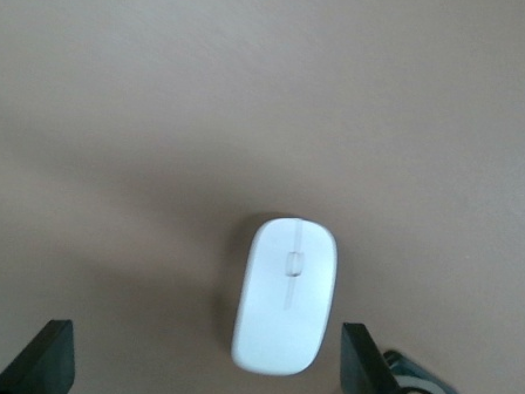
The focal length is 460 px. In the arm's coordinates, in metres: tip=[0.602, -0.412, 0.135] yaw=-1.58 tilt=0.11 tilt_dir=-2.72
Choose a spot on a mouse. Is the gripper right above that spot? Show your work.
Mouse: at (292, 266)
Spot straight below the gripper: (211, 213)
Gap right in the picture ≈ 0.051 m
Gap up in the picture ≈ -0.031 m
Picture right, in the arm's axes = (cos(yaw), sin(yaw)) = (cos(-1.58), sin(-1.58)) = (-0.009, -1.000)
Picture up, in the arm's axes = (-sin(yaw), cos(yaw)) = (1.000, -0.009)
Move = gap right × picture right + gap up × picture up = 0.051 × (-0.009, -1.000) + (-0.031) × (1.000, -0.009) = (-0.031, -0.051) m
Goal = tip + move = (0.602, -0.412) + (-0.031, -0.051) = (0.571, -0.463) m
Distance to move = √((-0.031)² + (-0.051)²) = 0.060 m
Lined up (within 0.02 m)? 0.060 ≥ 0.02, so no
